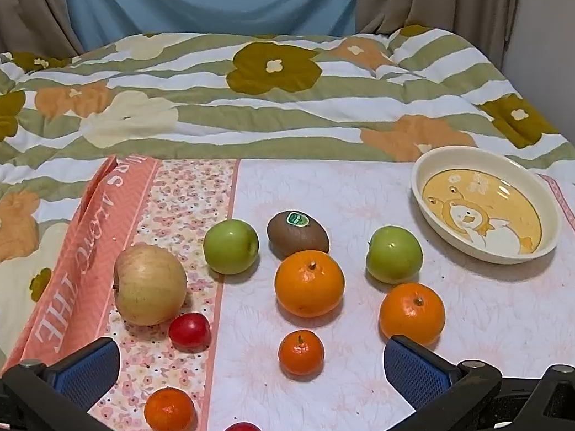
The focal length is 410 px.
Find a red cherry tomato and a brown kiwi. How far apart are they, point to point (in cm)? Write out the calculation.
Red cherry tomato: at (191, 332), depth ≈ 34.4 cm
Brown kiwi: at (297, 232), depth ≈ 39.7 cm
Difference in the image plane ≈ 12.9 cm
Depth difference = 39.7 − 34.4 = 5.3 cm
Straight-line distance = √(difference in the image plane² + depth difference²) = √(12.9² + 5.3²) = 13.9 cm
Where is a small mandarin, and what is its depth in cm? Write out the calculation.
Pixel: (301, 354)
Edges: (296, 331), (306, 379)
Size in the image = √((306 − 296)² + (379 − 331)²) = 49 px
True size ≈ 4.0 cm
Depth = focal length × true size ÷ size in the image = 410 × 4.0 ÷ 49 = 33.5 cm
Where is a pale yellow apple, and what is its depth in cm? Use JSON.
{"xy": [149, 285], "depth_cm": 33.0}
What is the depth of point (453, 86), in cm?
106.5
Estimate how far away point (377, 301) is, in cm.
37.7
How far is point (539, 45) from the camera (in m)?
1.066
